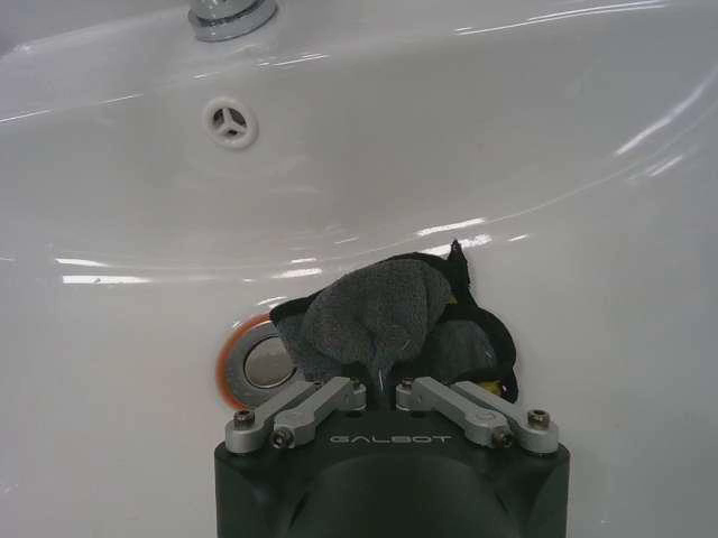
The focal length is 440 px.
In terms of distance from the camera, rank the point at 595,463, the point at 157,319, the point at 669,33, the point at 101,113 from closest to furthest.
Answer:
the point at 669,33
the point at 595,463
the point at 101,113
the point at 157,319

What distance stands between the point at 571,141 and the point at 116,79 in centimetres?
25.0

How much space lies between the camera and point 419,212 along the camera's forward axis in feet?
0.81

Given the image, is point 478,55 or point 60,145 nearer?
point 478,55

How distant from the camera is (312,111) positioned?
225 mm

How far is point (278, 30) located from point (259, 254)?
0.422 feet

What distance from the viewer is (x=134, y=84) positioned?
0.765 feet

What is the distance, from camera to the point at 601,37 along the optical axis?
18.5 cm

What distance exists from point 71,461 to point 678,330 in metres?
0.35

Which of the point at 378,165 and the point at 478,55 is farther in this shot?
the point at 378,165

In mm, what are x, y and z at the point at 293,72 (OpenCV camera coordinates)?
(-29, -99, 216)

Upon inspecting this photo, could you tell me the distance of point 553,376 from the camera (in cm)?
22.5

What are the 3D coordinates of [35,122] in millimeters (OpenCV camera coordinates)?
(-180, -85, 246)

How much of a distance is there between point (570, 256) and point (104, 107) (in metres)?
0.27

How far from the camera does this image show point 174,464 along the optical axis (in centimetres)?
25.0

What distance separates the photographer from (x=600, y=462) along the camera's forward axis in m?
0.20

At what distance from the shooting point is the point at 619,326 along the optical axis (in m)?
0.23

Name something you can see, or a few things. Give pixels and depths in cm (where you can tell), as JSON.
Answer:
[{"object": "washbasin", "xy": [585, 146], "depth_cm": 23.1}, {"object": "bunched dark towel", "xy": [377, 315]}, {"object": "red-ringed drain", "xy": [257, 364], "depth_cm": 26.3}]
